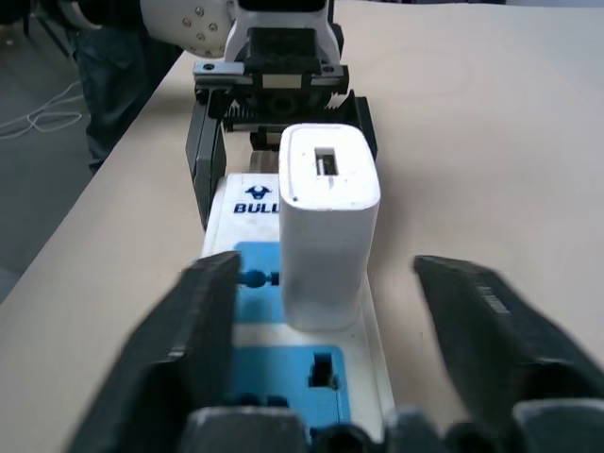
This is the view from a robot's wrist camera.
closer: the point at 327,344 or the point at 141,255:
The point at 327,344
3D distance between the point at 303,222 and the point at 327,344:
0.039 m
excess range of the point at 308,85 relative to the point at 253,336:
0.072 m
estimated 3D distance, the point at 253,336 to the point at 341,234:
0.041 m
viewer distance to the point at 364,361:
0.104 m
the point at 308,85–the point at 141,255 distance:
0.120 m
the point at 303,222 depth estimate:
0.089 m
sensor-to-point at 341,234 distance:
0.091 m
